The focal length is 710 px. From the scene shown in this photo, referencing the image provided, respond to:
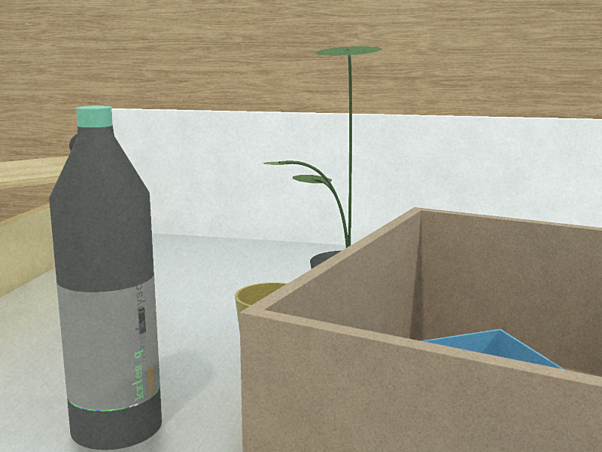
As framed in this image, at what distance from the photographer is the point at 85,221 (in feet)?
1.971

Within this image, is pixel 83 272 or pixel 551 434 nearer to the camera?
pixel 551 434

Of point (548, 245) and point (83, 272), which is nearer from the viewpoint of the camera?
point (83, 272)

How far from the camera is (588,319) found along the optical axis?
2.593 ft

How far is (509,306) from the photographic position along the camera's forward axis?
2.724 ft

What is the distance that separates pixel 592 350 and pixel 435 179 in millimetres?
521

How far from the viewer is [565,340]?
808 mm

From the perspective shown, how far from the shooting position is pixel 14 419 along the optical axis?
70.9cm

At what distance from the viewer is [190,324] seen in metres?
0.949

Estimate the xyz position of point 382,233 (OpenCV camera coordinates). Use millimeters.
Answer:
(87, 8, 749)

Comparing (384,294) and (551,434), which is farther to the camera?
(384,294)

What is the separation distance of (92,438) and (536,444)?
406 millimetres

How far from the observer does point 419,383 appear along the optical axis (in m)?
0.472

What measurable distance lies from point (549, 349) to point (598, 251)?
13.0 cm

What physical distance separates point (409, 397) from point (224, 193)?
3.012 ft

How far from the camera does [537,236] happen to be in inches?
31.37

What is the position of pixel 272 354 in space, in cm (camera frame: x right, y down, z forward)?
(-2.1, 9.5, 52.4)
